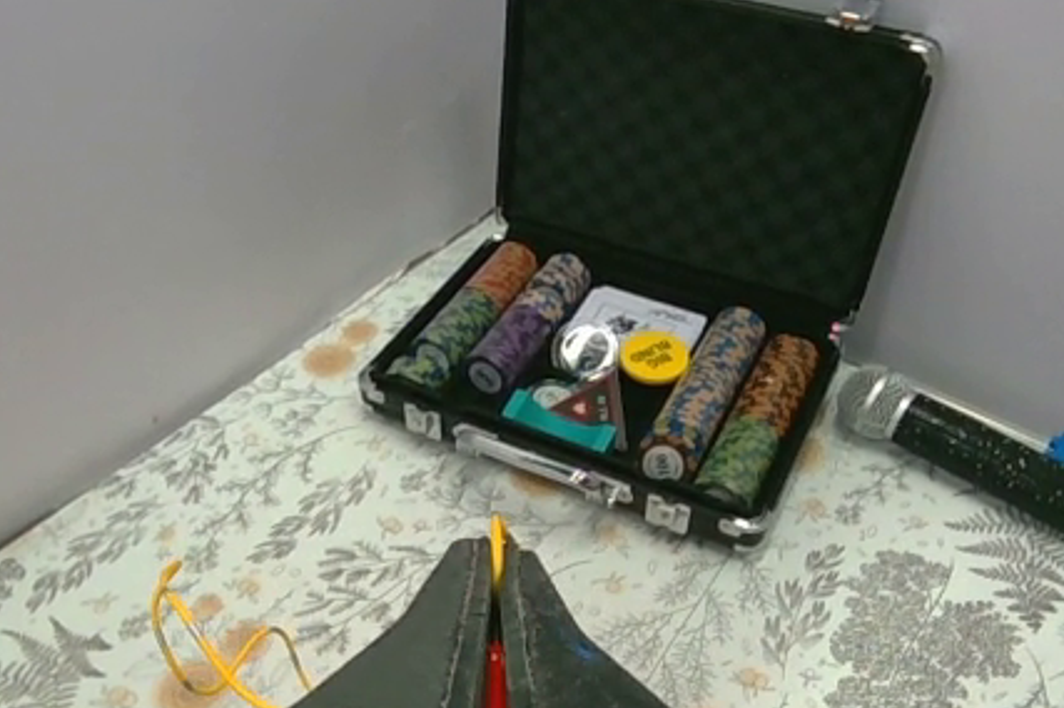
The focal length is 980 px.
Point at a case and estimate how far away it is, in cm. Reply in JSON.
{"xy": [706, 143], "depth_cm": 70.2}
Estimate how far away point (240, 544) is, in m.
0.636
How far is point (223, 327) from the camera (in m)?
0.712
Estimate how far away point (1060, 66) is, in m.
0.583
